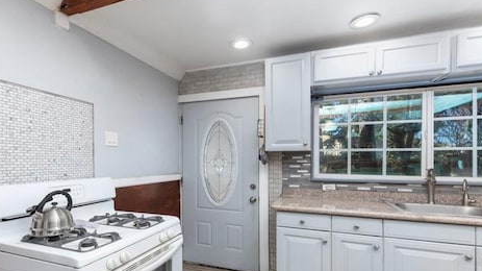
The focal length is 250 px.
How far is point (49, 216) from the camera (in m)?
1.267
